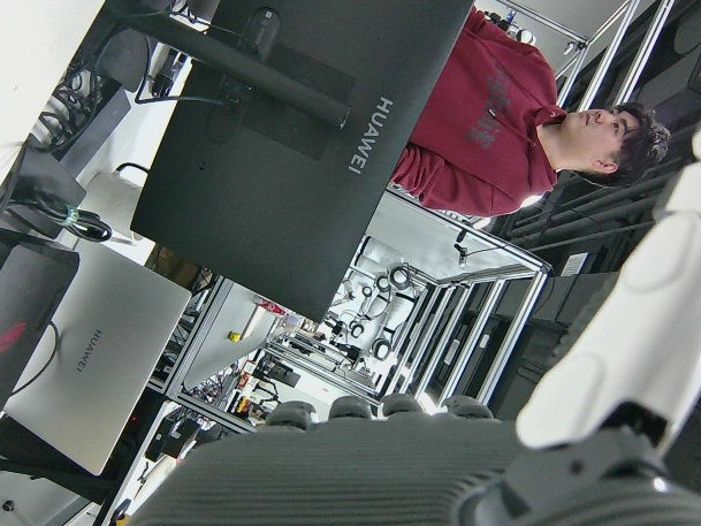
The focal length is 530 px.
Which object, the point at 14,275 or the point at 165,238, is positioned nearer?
the point at 14,275

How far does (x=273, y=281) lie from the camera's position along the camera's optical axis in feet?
2.481

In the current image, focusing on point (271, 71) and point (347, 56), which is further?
point (347, 56)

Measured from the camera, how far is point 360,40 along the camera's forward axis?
0.718 m

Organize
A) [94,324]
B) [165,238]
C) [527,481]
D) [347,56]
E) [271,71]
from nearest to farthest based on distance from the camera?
[527,481] < [271,71] < [347,56] < [165,238] < [94,324]

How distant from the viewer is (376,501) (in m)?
0.102

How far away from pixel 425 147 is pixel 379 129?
2.358 ft

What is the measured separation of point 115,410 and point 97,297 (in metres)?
0.181

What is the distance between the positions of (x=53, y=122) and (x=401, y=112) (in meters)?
0.444

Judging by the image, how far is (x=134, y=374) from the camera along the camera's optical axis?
2.678 ft

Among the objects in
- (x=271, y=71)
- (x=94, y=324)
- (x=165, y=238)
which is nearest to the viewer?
(x=271, y=71)

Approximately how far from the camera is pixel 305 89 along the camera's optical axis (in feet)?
2.146

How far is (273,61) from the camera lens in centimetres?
73.3

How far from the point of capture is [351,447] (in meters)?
0.126

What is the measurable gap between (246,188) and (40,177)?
25.1cm

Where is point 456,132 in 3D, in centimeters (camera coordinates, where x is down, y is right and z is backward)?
(-34.1, 27.7, -140.1)

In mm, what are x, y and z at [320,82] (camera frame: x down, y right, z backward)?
(-245, -41, -725)

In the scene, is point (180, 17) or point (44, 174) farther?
point (180, 17)

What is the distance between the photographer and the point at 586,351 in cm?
11.3

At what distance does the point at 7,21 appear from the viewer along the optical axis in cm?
44.3

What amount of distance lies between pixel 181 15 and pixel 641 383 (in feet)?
2.945

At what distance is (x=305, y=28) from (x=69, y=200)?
0.399 metres

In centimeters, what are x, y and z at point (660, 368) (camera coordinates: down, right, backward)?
(2.1, 6.1, -10.4)
